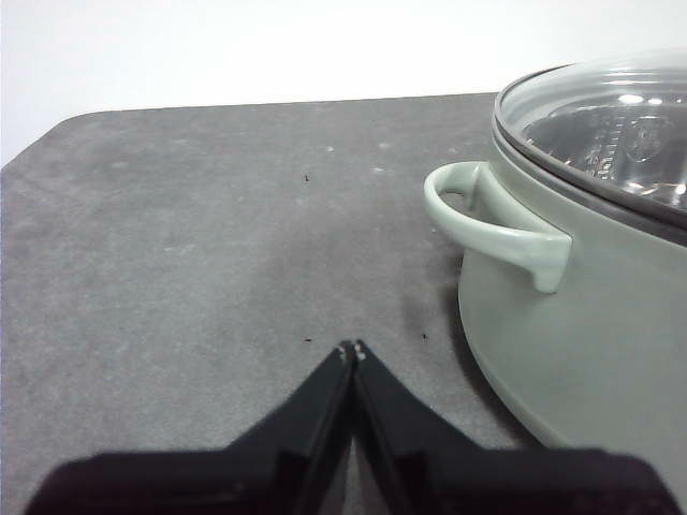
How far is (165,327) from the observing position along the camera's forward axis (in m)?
0.317

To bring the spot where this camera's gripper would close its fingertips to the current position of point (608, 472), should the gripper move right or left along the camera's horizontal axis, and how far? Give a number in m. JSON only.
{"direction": "right", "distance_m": 0.028}

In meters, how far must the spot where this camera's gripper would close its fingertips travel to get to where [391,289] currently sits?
0.215

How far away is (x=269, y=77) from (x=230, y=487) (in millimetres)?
752

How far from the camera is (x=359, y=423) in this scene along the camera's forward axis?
10.6cm

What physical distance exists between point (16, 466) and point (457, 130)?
1.820ft

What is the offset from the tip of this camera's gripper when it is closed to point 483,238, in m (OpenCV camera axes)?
(0.048, -0.034, 0.044)

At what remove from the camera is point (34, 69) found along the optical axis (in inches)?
27.35

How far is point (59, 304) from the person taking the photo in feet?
1.119

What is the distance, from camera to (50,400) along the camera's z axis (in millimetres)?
270

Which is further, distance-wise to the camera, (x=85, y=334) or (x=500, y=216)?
(x=85, y=334)

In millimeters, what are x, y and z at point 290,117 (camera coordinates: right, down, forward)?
(-86, -197, 683)

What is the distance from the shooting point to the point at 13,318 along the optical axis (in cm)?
33.0

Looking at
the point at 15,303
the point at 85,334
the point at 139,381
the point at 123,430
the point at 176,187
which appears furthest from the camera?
the point at 176,187

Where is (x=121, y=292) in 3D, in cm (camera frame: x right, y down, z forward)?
(-16.4, 2.5, 35.0)

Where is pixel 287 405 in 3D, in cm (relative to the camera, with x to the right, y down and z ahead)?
(-1.2, 2.8, 9.4)

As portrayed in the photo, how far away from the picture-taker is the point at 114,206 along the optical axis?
0.466 metres

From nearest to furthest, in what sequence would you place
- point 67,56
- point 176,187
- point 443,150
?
1. point 176,187
2. point 443,150
3. point 67,56

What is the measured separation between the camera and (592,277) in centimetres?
16.9

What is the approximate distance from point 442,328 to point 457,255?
0.085m

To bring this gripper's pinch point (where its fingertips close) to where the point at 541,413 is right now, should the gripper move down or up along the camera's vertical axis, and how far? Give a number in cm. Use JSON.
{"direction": "down", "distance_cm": 4.1}

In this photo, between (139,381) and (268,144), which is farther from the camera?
(268,144)

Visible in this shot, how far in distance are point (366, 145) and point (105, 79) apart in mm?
415

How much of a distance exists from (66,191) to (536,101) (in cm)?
45.3

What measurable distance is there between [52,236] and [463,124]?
0.483 meters

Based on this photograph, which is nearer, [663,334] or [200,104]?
[663,334]

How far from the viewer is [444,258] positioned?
37.7cm
